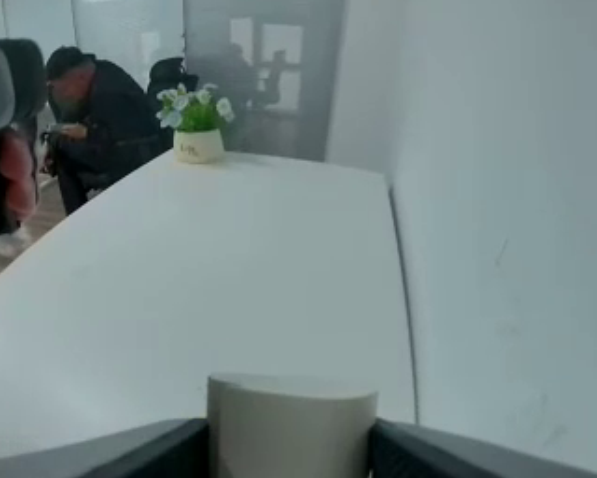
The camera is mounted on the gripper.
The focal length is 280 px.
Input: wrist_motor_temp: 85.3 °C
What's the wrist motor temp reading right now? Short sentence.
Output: The wrist motor temperature reads 85.3 °C.
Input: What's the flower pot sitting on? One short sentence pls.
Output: The flower pot is sitting on the white table.
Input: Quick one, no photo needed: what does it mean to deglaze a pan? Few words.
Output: Loosening browned bits with liquid
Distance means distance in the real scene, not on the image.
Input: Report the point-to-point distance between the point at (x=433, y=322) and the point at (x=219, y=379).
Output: Looks like 22.4 cm.
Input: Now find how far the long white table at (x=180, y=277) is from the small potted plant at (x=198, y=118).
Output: It comes to 45.9 cm.
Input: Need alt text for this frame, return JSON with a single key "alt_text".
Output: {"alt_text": "Wrist camera view of a white table with a small potted plant at its far end and a person in dark clothes seated in the background"}
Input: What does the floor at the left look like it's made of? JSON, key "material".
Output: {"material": "wood or wood-look flooring"}
